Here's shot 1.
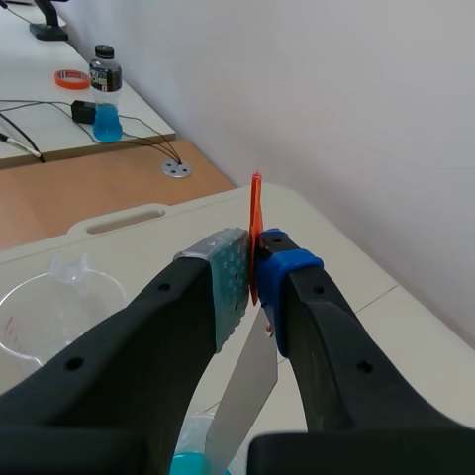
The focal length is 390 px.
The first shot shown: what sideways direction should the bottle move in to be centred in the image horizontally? right
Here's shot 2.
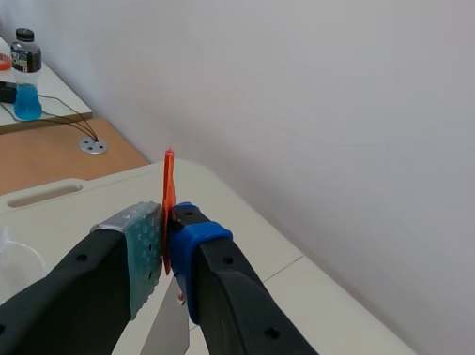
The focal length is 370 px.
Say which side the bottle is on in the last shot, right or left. left
